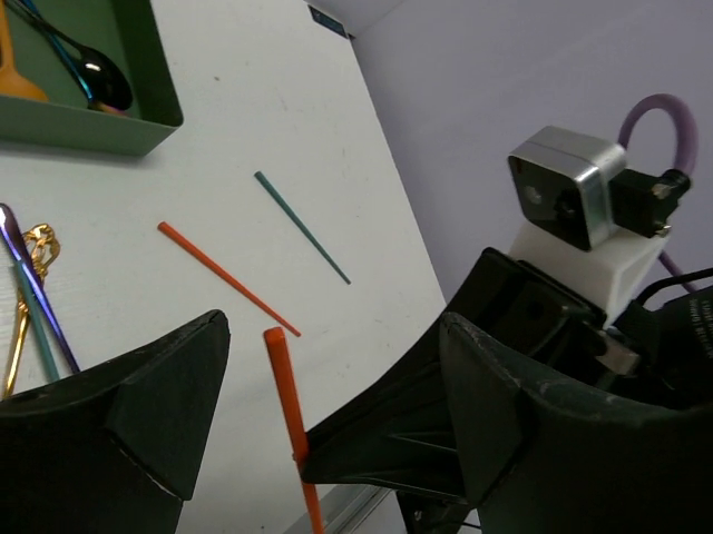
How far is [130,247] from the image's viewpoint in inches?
14.41

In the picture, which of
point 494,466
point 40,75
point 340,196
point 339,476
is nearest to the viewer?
point 494,466

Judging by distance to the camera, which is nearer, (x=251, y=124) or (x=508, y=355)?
(x=508, y=355)

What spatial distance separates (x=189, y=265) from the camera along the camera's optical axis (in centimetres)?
40.6

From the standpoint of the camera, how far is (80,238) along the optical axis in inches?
13.23

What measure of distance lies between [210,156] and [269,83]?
0.185 metres

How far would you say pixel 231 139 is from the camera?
0.500m

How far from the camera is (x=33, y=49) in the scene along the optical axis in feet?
1.151

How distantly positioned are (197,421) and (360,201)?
58.5 centimetres

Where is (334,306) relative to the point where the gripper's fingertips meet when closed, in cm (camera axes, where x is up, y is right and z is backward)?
(-2.8, -1.1, -40.3)

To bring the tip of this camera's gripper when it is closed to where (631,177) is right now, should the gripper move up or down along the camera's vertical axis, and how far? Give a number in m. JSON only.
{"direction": "up", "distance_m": 0.052}

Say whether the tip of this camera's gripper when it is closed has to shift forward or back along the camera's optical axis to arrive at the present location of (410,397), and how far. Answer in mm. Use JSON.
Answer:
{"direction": "forward", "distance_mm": 27}

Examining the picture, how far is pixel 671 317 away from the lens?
0.207 meters

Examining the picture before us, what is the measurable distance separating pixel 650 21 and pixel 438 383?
73.4cm

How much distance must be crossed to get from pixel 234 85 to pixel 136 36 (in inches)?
5.72

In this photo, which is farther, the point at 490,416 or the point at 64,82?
the point at 64,82

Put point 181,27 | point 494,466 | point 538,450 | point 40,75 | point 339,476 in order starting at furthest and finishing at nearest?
point 181,27 → point 40,75 → point 339,476 → point 494,466 → point 538,450

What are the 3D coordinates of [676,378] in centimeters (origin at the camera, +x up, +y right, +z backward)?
(-5.0, 15.2, -20.0)

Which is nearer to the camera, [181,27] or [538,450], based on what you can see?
[538,450]

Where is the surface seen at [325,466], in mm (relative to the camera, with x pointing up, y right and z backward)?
(-78, -9, -173)

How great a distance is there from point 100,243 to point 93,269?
0.024m

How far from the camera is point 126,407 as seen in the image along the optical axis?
8.3cm

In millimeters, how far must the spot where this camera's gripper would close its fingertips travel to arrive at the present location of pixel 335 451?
58

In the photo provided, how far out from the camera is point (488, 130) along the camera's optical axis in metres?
0.777

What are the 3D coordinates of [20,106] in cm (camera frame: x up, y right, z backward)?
(10.8, -21.3, -28.1)

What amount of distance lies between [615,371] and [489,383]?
0.096m

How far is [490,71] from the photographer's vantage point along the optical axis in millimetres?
763
